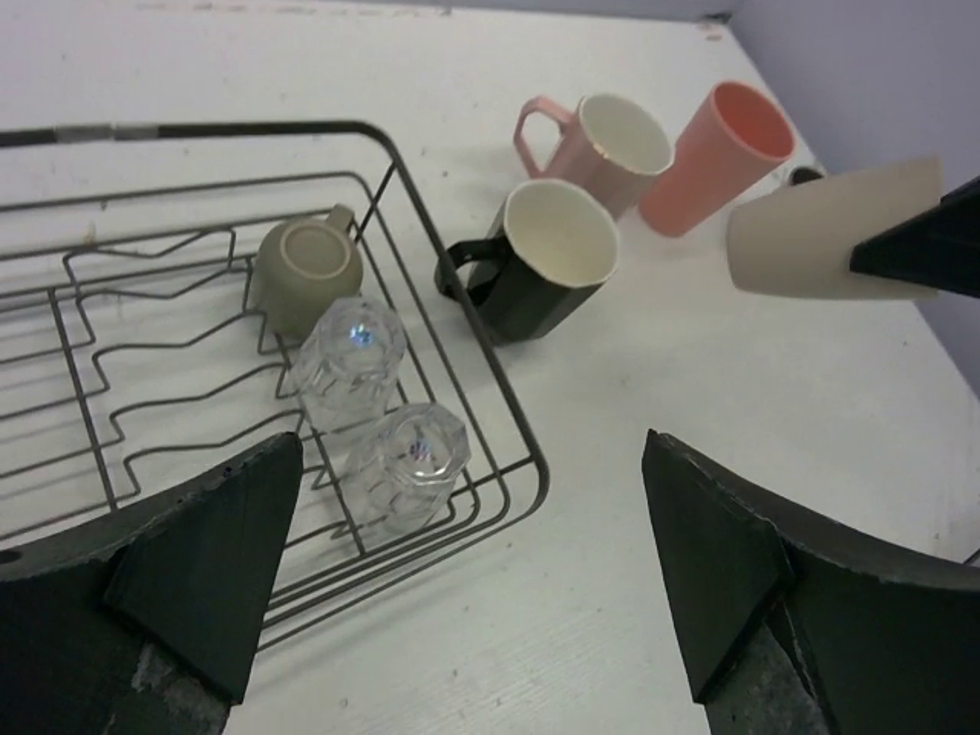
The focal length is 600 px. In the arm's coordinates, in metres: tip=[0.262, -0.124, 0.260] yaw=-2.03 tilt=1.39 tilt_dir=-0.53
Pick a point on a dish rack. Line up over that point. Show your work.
Dish rack: at (144, 371)
Going straight down, the gripper lands at: (328, 613)
Error right in the picture ~ -0.128 m
Error up in the picture ~ 0.128 m
Picture right, in the arm's axes = (cos(yaw), sin(yaw)) = (cos(-2.03), sin(-2.03)) = (-0.443, -0.896)
Picture up, in the arm's axes = (-sin(yaw), cos(yaw)) = (0.896, -0.443)
Move = error right * picture right + error up * picture up = -0.128 * (-0.443, -0.896) + 0.128 * (0.896, -0.443) = (0.171, 0.058) m
Goal = tip + move = (0.262, -0.124) + (0.171, 0.058) = (0.433, -0.066) m
Length of the move = sqrt(0.171**2 + 0.058**2) = 0.181 m
Lined up before the move (within 0.02 m)? 0.181 >= 0.02, so no
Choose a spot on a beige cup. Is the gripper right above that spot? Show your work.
Beige cup: at (308, 261)
Going straight down, the gripper lands at: (328, 613)
Error right in the picture ~ -0.048 m
Error up in the picture ~ 0.173 m
Picture right, in the arm's axes = (cos(yaw), sin(yaw)) = (cos(-2.03), sin(-2.03)) = (-0.443, -0.896)
Picture up, in the arm's axes = (-sin(yaw), cos(yaw)) = (0.896, -0.443)
Move = error right * picture right + error up * picture up = -0.048 * (-0.443, -0.896) + 0.173 * (0.896, -0.443) = (0.176, -0.034) m
Goal = tip + move = (0.262, -0.124) + (0.176, -0.034) = (0.438, -0.158) m
Length of the move = sqrt(0.176**2 + (-0.034)**2) = 0.179 m
Lined up (within 0.02 m)? 0.179 >= 0.02, so no
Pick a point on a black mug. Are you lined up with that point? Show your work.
Black mug: at (548, 253)
Going straight down, the gripper lands at: (328, 613)
Error right in the picture ~ 0.099 m
Error up in the picture ~ 0.214 m
Picture right, in the arm's axes = (cos(yaw), sin(yaw)) = (cos(-2.03), sin(-2.03)) = (-0.443, -0.896)
Picture up, in the arm's axes = (-sin(yaw), cos(yaw)) = (0.896, -0.443)
Move = error right * picture right + error up * picture up = 0.099 * (-0.443, -0.896) + 0.214 * (0.896, -0.443) = (0.148, -0.184) m
Goal = tip + move = (0.262, -0.124) + (0.148, -0.184) = (0.410, -0.308) m
Length of the move = sqrt(0.148**2 + (-0.184)**2) = 0.236 m
Lined up (within 0.02 m)? 0.236 >= 0.02, so no
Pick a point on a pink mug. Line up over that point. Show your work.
Pink mug: at (587, 156)
Going straight down, the gripper lands at: (328, 613)
Error right in the picture ~ 0.127 m
Error up in the picture ~ 0.303 m
Picture right, in the arm's axes = (cos(yaw), sin(yaw)) = (cos(-2.03), sin(-2.03)) = (-0.443, -0.896)
Picture up, in the arm's axes = (-sin(yaw), cos(yaw)) = (0.896, -0.443)
Move = error right * picture right + error up * picture up = 0.127 * (-0.443, -0.896) + 0.303 * (0.896, -0.443) = (0.215, -0.248) m
Goal = tip + move = (0.262, -0.124) + (0.215, -0.248) = (0.477, -0.372) m
Length of the move = sqrt(0.215**2 + (-0.248)**2) = 0.328 m
Lined up before the move (within 0.02 m)? 0.328 >= 0.02, so no
